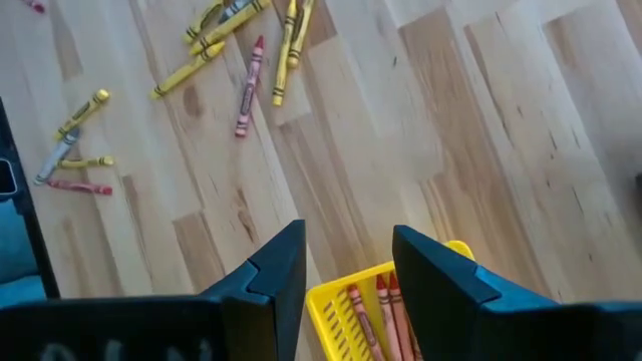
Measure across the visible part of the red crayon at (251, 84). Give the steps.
True span: about 9.0 cm
Opposite edges: (240, 136), (262, 36)
Span in pixels = sqrt((262 - 240)^2 + (136 - 36)^2) = 102 px
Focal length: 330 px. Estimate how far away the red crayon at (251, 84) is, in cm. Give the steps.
Depth = focal length * true span / span in pixels = 330 * 9.0 / 102 = 29.1 cm
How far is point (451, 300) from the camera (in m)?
0.068
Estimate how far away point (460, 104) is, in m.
0.245
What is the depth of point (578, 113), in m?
0.223
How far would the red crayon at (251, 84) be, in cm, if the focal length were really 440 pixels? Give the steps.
Depth = focal length * true span / span in pixels = 440 * 9.0 / 102 = 38.8 cm
